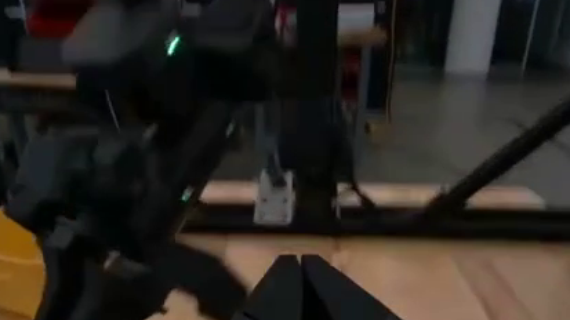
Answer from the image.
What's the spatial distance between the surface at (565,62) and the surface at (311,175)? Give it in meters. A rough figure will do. Around 5.60 m.
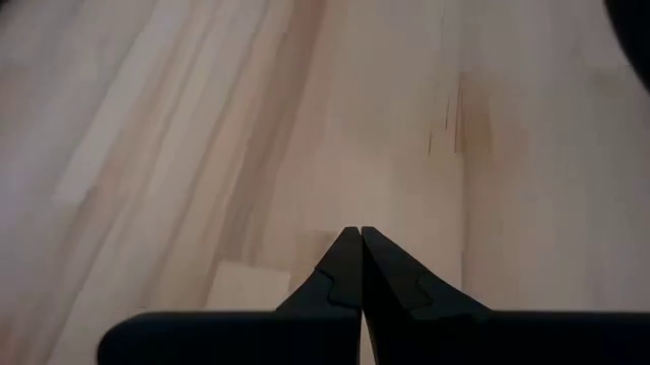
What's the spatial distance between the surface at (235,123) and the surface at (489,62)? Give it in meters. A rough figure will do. Around 0.19 m.
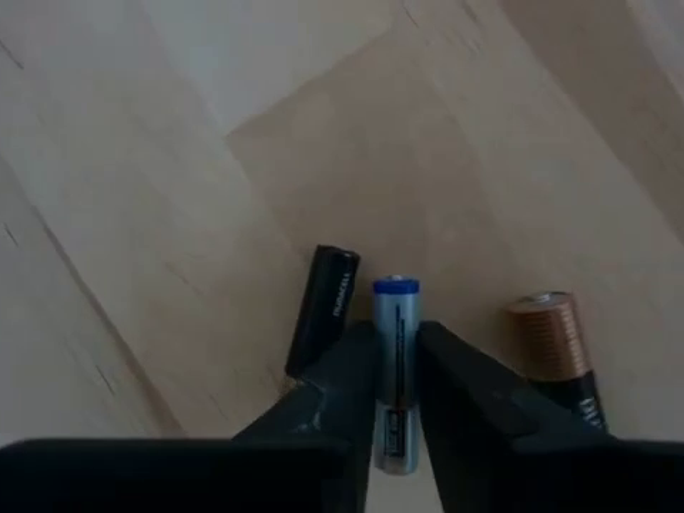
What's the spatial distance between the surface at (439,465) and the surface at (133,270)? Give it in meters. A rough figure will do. Around 0.07 m.
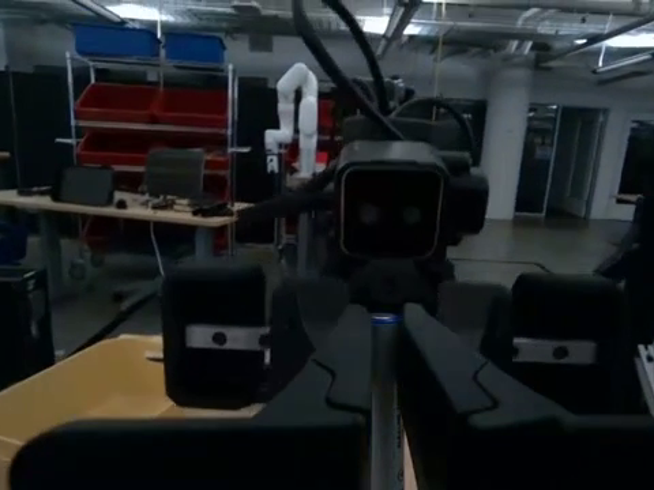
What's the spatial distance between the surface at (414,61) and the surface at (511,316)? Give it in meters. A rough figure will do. Around 5.33 m.
